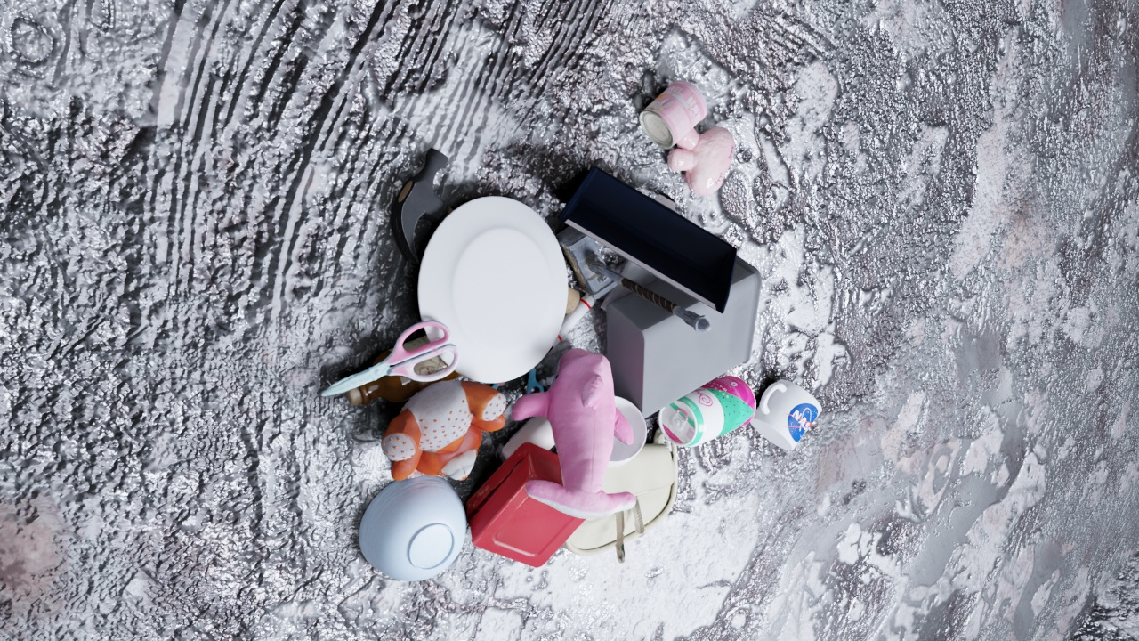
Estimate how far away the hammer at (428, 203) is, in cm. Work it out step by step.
Edges: (423, 162), (572, 311)
Actual span parallel to the image plane ≈ 28.1 cm
Span in the image = √((572 - 423)² + (311 - 162)²) = 211 px
Focal length ≈ 820 px
Distance from the camera = focal length × actual span / span in the image = 820 × 28.1 / 211 = 109.2 cm
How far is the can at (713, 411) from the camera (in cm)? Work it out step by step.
Edges: (664, 437), (751, 390)
Actual span parallel to the image plane ≈ 16.0 cm
Span in the image = √((751 - 664)² + (437 - 390)²) = 99 px
Distance from the camera = focal length × actual span / span in the image = 820 × 16.0 / 99 = 132.5 cm
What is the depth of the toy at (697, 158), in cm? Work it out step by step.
Edges: (685, 179), (731, 134)
Actual span parallel to the image plane ≈ 9.7 cm
Span in the image = √((731 - 685)² + (179 - 134)²) = 64 px
Distance from the camera = focal length × actual span / span in the image = 820 × 9.7 / 64 = 124.3 cm
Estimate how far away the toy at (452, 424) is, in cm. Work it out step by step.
Edges: (387, 426), (503, 426)
Actual span parallel to the image plane ≈ 15.0 cm
Span in the image = 503 - 387 = 116 px
Distance from the camera = focal length × actual span / span in the image = 820 × 15.0 / 116 = 106.0 cm
